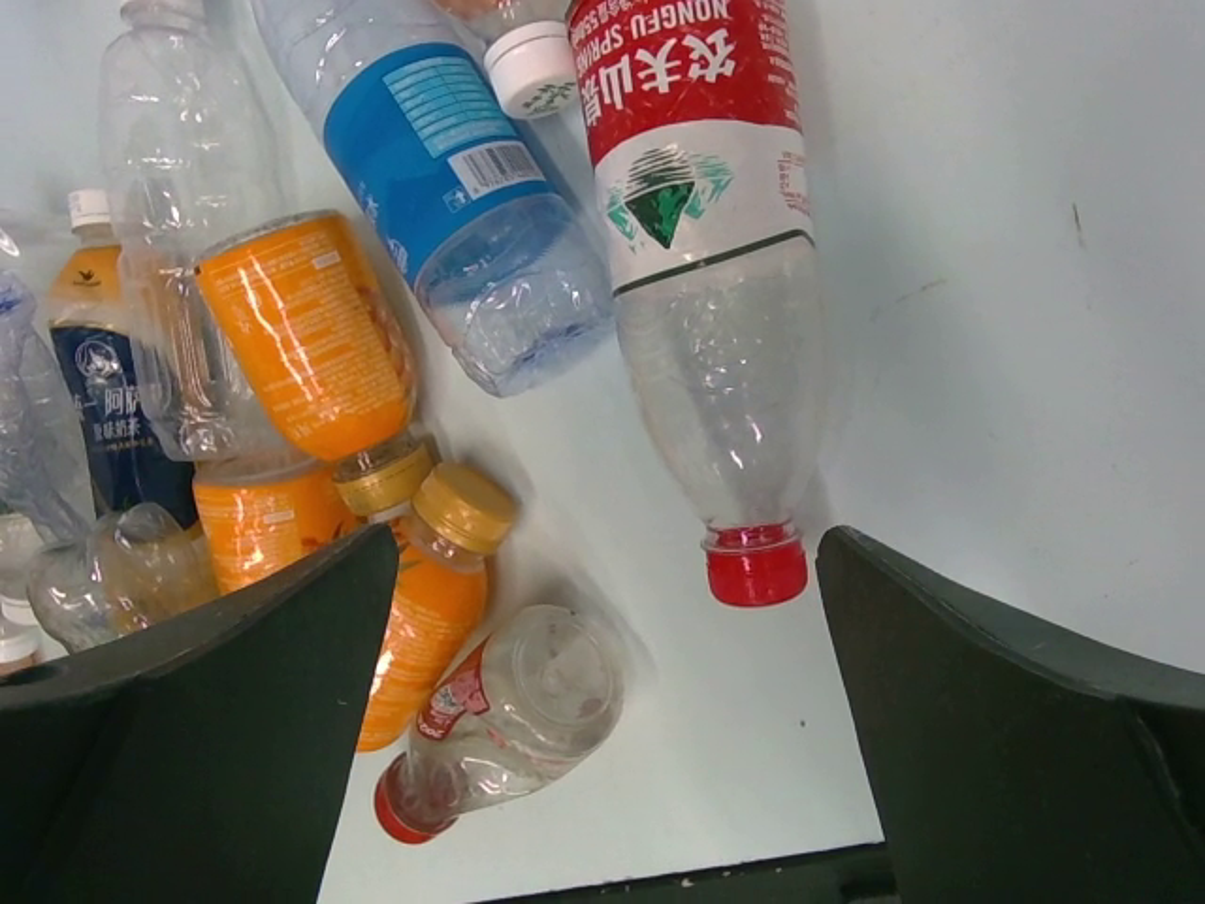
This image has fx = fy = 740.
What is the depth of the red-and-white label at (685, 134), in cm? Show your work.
Actual span ~ 5.8 cm
Edge pixels: (590, 148), (797, 118)
Span in the image = sqrt((797 - 590)**2 + (148 - 118)**2) = 209 px
Depth = focal length * actual span / span in the image = 740 * 5.8 / 209 = 20.5 cm
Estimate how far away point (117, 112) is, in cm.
30.1
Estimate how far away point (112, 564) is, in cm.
30.6
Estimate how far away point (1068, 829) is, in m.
0.069
